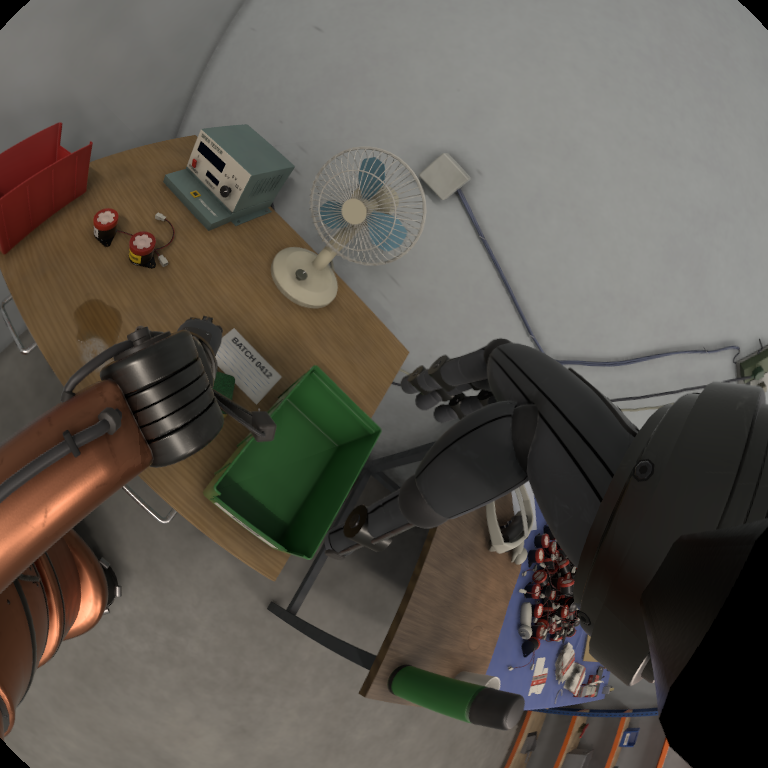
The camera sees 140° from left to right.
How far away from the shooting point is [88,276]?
34.7 cm

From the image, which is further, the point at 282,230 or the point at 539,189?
the point at 282,230

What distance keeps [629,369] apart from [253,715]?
1788mm

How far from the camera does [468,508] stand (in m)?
0.083

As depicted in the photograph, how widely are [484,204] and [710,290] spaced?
24.01 inches

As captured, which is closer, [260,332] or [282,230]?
[260,332]

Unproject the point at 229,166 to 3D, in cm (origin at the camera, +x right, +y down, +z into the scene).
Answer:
(-32.0, -45.1, 48.8)

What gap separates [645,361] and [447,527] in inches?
26.83

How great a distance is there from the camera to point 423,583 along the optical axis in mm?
579

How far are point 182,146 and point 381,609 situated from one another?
76.02 inches

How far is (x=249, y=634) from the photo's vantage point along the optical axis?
849mm

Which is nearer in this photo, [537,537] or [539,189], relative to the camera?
[539,189]

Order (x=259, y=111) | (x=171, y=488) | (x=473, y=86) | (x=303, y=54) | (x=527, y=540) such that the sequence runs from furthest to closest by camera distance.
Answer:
(x=527, y=540)
(x=259, y=111)
(x=303, y=54)
(x=473, y=86)
(x=171, y=488)

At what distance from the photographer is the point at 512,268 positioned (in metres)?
0.665

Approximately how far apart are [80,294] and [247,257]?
356 mm

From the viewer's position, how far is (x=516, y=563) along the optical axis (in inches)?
30.97

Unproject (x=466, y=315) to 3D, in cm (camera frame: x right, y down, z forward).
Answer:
(21.7, -18.0, 79.6)

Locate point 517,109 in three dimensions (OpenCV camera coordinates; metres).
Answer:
(0.270, -0.555, 0.424)

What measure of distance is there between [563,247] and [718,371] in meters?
0.608

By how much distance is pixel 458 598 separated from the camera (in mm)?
621

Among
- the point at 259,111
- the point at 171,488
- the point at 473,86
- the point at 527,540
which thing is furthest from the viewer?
the point at 527,540

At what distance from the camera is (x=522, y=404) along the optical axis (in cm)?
8.4

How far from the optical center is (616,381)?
2.341 ft
